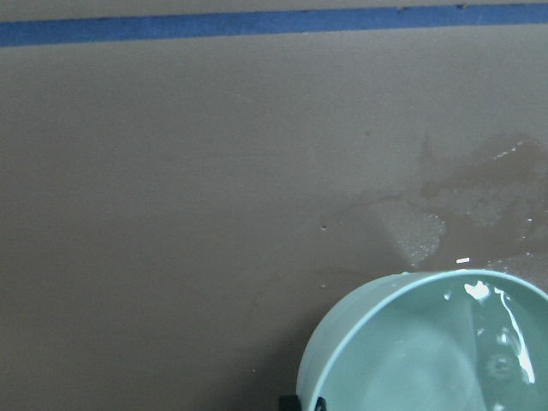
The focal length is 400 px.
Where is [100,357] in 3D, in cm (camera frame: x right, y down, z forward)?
(-8.0, 6.9, 18.3)

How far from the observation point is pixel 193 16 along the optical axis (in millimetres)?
174

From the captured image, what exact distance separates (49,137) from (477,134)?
0.664ft

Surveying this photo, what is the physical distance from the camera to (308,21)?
0.599ft

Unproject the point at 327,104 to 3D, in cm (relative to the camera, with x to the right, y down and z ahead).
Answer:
(2.5, -4.9, 18.8)

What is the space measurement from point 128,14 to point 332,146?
0.350ft

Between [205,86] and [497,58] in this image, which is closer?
[205,86]

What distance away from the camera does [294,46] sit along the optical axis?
183 mm

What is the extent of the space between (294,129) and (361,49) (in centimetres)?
5.0

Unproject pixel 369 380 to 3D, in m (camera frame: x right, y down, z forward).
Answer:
(0.045, 0.081, 0.187)

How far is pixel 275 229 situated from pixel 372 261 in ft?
0.173

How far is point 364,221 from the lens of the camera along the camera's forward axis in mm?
198

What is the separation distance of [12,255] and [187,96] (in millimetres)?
103

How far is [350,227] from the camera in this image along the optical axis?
7.75 inches

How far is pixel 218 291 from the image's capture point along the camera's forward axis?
0.621 ft

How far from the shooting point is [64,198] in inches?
6.83

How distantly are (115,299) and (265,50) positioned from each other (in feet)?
0.433

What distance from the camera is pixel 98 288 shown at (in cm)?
18.0

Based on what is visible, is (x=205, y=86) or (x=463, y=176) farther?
(x=463, y=176)

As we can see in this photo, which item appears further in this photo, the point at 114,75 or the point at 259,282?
the point at 259,282

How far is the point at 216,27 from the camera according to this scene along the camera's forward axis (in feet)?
0.578
